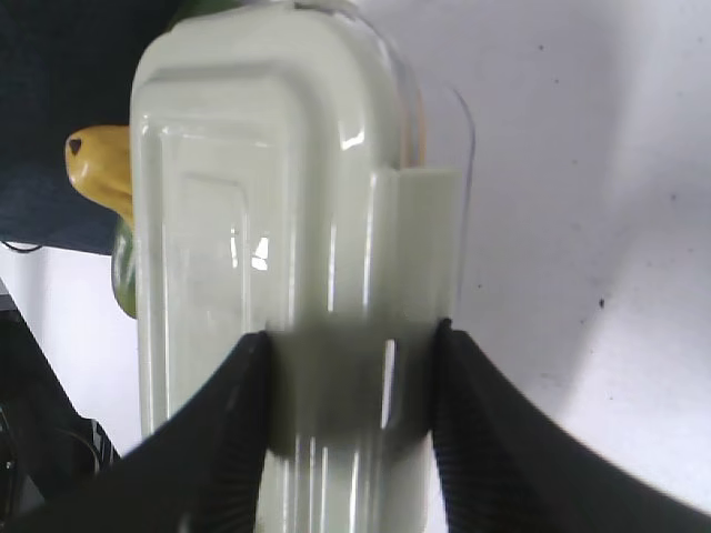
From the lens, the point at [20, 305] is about 59.3 cm away.
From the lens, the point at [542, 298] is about 16.1 cm away.
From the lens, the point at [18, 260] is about 58.6 cm away.
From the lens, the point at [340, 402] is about 10.0 cm away.
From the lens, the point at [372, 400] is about 9.8 cm away.
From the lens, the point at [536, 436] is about 7.7 cm away.
